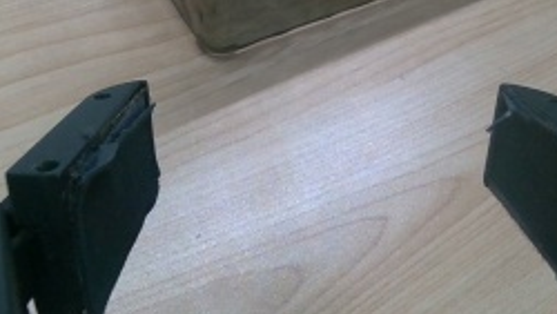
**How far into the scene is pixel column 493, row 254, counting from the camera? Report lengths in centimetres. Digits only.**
18.3

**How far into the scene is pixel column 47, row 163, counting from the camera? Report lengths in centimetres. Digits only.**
7.3

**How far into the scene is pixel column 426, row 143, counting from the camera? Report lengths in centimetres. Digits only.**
20.3

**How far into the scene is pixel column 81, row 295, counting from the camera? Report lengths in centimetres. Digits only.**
7.7

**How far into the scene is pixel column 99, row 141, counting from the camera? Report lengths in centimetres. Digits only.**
8.1

